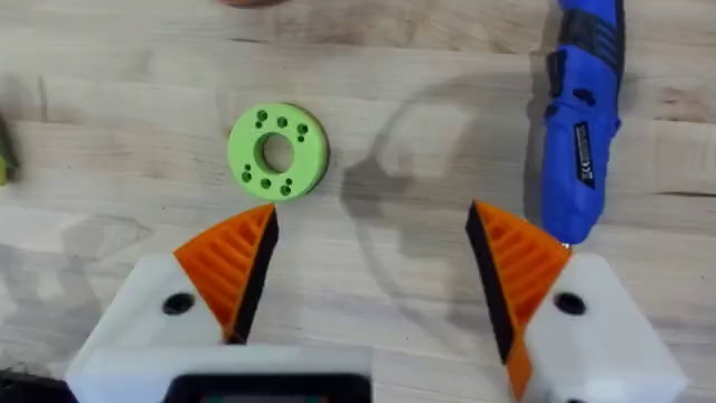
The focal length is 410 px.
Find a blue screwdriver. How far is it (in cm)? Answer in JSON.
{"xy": [582, 112], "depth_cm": 30.3}
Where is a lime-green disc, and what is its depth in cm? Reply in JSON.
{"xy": [278, 151], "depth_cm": 38.2}
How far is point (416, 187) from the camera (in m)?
0.37
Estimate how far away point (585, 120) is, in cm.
30.2
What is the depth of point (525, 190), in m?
0.36
